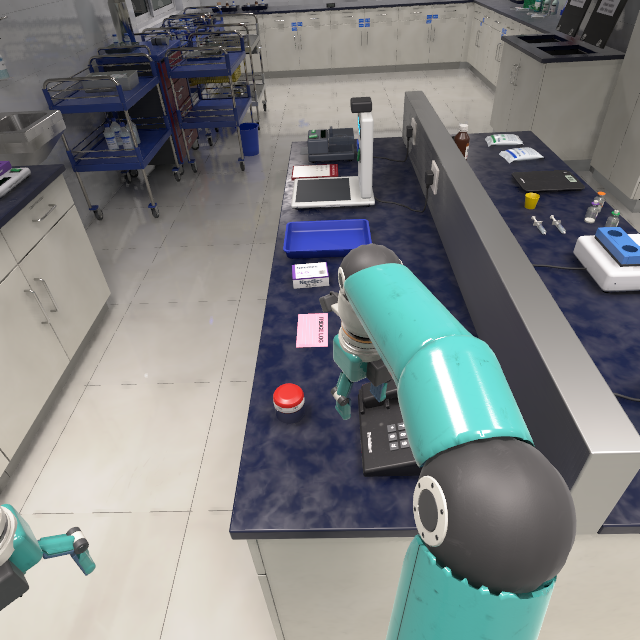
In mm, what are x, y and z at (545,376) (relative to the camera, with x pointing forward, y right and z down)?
(767, 369, 92)

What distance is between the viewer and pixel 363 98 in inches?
61.46

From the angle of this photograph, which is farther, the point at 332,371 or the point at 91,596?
the point at 91,596

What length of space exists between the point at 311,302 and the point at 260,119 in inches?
189.76

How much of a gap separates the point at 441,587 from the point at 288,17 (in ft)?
24.998

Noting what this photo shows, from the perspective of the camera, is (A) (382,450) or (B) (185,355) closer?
(A) (382,450)

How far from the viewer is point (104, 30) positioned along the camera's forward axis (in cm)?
392.9

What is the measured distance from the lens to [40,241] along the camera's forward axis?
202.9cm

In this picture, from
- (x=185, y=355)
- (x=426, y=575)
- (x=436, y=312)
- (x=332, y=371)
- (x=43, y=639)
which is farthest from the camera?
(x=185, y=355)

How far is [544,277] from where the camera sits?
1.296m

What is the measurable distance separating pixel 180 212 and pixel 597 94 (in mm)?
3281

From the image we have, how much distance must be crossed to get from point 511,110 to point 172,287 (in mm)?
3216

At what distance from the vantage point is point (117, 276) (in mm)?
2981

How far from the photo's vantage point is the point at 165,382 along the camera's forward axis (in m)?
2.235

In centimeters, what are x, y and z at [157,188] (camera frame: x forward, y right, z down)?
(403.7, -140.0, -113.3)

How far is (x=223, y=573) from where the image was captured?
5.070 ft

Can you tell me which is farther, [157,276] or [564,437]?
[157,276]

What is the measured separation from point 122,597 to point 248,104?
13.396ft

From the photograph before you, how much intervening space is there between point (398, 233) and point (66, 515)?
1.572 metres

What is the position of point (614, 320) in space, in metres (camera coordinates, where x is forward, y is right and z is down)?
(1.143, 0.718, 0.001)

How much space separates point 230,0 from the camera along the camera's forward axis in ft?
22.584

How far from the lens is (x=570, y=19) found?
3.832 m

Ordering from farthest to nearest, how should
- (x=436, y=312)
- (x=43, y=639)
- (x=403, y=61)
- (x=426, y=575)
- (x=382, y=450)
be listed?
1. (x=403, y=61)
2. (x=43, y=639)
3. (x=382, y=450)
4. (x=436, y=312)
5. (x=426, y=575)
